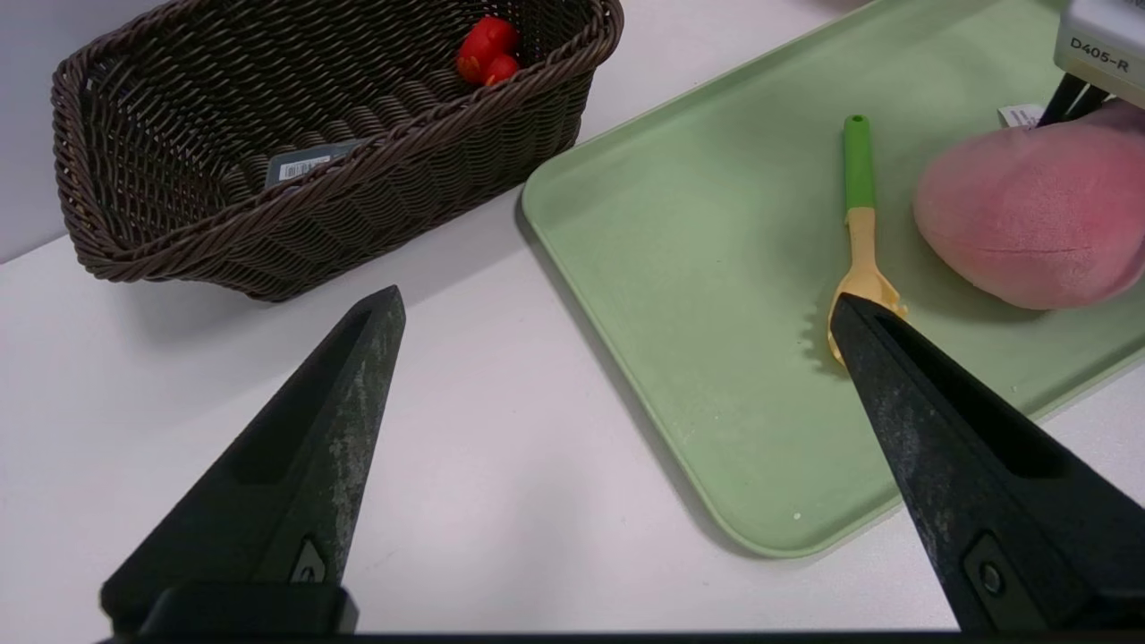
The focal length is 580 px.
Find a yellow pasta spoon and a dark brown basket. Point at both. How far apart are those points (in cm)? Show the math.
Yellow pasta spoon: at (860, 223), depth: about 30.9 cm
Dark brown basket: at (268, 242), depth: about 29.7 cm
Difference across the image: about 31.3 cm
Depth difference = 30.9 - 29.7 = 1.2 cm
Straight-line distance = sqrt(difference across the image^2 + depth difference^2) = sqrt(31.3^2 + 1.2^2) = 31.3 cm
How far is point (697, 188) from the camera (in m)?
0.354
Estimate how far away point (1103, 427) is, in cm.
25.7
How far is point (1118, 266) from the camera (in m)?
0.230
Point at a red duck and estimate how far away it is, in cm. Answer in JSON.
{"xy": [485, 48], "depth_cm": 37.8}
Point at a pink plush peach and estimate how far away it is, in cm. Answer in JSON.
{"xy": [1029, 223], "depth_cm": 24.0}
